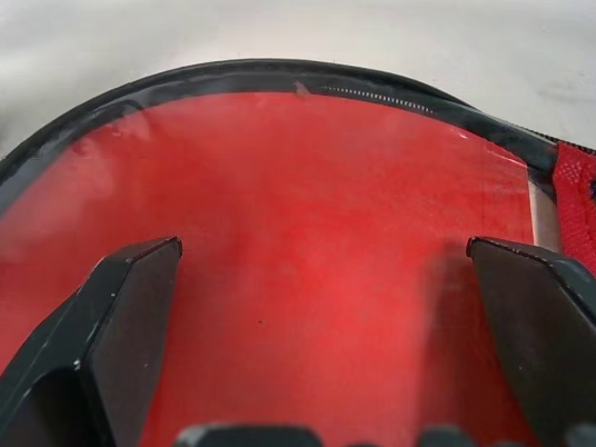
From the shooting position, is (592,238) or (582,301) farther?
(592,238)

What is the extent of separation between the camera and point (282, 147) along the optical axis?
0.425 ft

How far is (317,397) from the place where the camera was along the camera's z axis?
0.092 metres

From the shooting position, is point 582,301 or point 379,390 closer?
point 582,301

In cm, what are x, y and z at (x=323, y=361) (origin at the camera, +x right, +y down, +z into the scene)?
(0.5, 3.0, 9.7)

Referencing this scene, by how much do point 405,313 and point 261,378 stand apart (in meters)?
0.036

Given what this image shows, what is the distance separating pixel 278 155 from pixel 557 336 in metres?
0.084

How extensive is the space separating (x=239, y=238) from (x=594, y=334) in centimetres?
7.8

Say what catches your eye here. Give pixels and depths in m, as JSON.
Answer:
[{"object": "table tennis paddle", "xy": [301, 235], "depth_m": 0.115}]

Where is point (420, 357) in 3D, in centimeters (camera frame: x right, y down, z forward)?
(2.7, 2.9, 9.7)

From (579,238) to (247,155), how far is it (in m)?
0.090

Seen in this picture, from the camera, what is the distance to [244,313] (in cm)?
10.3

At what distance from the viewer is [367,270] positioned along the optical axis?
109mm

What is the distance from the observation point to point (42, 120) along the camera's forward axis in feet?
0.467

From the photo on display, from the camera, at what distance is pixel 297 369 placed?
9.5 centimetres

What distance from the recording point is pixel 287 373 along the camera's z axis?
0.095 m

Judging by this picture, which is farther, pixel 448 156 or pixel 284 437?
pixel 448 156

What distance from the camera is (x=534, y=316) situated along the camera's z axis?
0.077 meters
